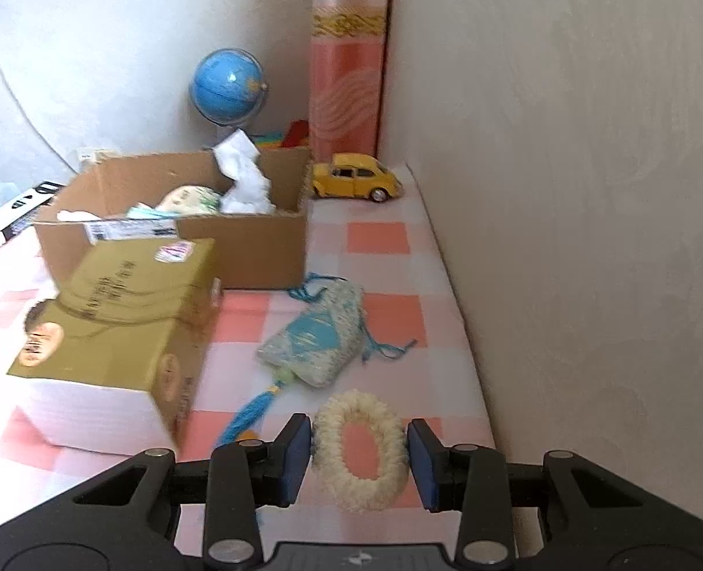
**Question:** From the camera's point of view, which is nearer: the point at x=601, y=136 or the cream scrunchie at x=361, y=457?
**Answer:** The point at x=601, y=136, it seems.

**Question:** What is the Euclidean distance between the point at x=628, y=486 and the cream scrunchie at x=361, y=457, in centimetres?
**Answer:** Roughly 15.7 centimetres.

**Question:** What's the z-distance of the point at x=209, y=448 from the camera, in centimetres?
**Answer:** Depth: 20.9 centimetres.

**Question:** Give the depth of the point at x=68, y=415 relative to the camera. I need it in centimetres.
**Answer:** It's about 17.7 centimetres away.

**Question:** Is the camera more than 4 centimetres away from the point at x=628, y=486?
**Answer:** Yes

